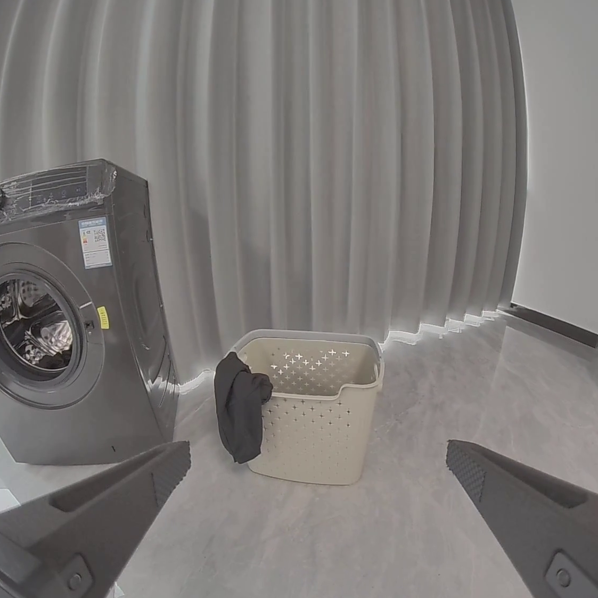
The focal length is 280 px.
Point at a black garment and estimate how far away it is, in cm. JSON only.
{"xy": [241, 409], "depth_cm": 54.8}
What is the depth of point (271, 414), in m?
0.599
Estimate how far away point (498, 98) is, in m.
1.275
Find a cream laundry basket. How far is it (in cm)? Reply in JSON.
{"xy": [319, 429], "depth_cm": 60.2}
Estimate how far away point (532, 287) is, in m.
1.710
